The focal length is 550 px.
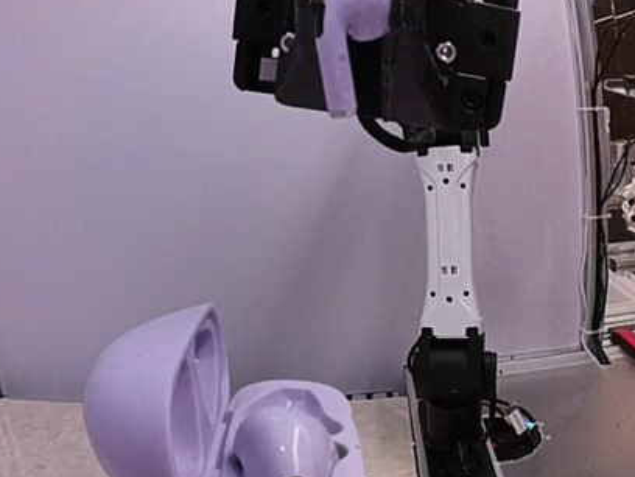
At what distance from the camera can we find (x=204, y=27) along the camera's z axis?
718 millimetres

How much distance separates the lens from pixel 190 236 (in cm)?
78.4

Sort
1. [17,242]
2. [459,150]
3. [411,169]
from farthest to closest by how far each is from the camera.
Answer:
1. [17,242]
2. [411,169]
3. [459,150]

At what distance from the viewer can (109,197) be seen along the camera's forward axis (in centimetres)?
78.0

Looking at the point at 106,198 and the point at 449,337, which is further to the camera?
the point at 106,198

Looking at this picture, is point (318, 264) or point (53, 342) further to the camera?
point (53, 342)

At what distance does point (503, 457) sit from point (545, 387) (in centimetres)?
17.2

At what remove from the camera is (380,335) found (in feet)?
2.618

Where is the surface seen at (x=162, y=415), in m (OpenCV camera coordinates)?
(-0.018, 0.021, 0.060)

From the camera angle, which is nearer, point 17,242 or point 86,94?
point 86,94

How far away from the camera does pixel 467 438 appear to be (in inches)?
22.28

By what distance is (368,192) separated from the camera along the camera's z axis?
0.755 m

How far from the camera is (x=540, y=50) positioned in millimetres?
694

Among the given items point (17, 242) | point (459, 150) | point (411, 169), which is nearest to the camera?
point (459, 150)

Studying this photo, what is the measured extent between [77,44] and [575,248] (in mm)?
798

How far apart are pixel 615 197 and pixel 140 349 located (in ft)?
2.574

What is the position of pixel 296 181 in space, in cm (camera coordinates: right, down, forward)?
(-2.9, -7.8, 75.7)

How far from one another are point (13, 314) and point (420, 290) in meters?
0.673

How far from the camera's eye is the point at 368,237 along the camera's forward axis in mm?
768

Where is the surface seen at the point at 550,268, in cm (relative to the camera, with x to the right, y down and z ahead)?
(34.3, 4.5, 76.1)

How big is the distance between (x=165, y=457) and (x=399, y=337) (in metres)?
0.760

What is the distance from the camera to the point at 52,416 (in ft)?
2.395

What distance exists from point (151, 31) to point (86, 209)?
285 millimetres
